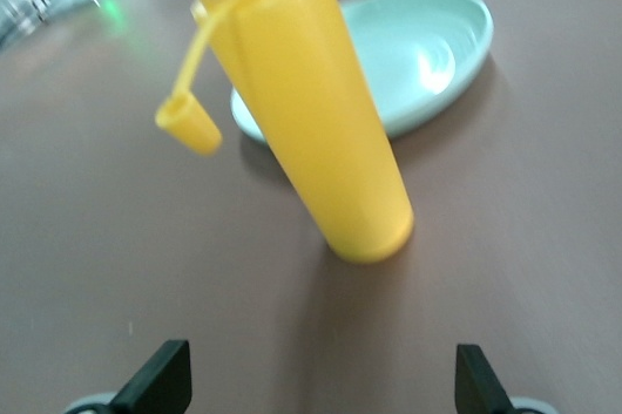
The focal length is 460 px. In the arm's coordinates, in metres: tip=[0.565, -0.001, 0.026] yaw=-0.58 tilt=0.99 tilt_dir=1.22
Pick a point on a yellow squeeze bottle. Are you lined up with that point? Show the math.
Yellow squeeze bottle: pixel (266, 11)
Spot straight below the gripper: (355, 387)
Offset right in the image ≈ 0.018 m, after correcting for the viewing angle (in raw pixels, the point is left of the landing spot)
Offset up in the image ≈ 0.058 m
Image right, in the arm's axes = (cos(yaw), sin(yaw)) = (cos(-0.58), sin(-0.58)) = (0.836, -0.548)
Image up, in the arm's axes = (-sin(yaw), cos(yaw)) = (0.548, 0.836)
Move = offset right × image right + offset up × image up = 0.018 × (0.836, -0.548) + 0.058 × (0.548, 0.836) = (0.047, 0.039) m
Target = tip + move = (0.565, -0.001) + (0.047, 0.039) = (0.612, 0.038) m
Distance to move = √(0.047² + 0.039²) = 0.061 m
Lined up (within 0.02 m)? 0.061 ≥ 0.02, so no
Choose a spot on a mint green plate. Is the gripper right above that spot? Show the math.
Mint green plate: pixel (420, 36)
Spot straight below the gripper: (355, 387)
Offset right in the image ≈ 0.061 m
Offset up in the image ≈ 0.266 m
Image right, in the arm's axes = (cos(yaw), sin(yaw)) = (cos(-0.58), sin(-0.58)) = (0.836, -0.548)
Image up, in the arm's axes = (-sin(yaw), cos(yaw)) = (0.548, 0.836)
Move = offset right × image right + offset up × image up = 0.061 × (0.836, -0.548) + 0.266 × (0.548, 0.836) = (0.197, 0.189) m
Target = tip + move = (0.565, -0.001) + (0.197, 0.189) = (0.762, 0.188) m
Distance to move = √(0.197² + 0.189²) = 0.273 m
Lined up (within 0.02 m)? 0.273 ≥ 0.02, so no
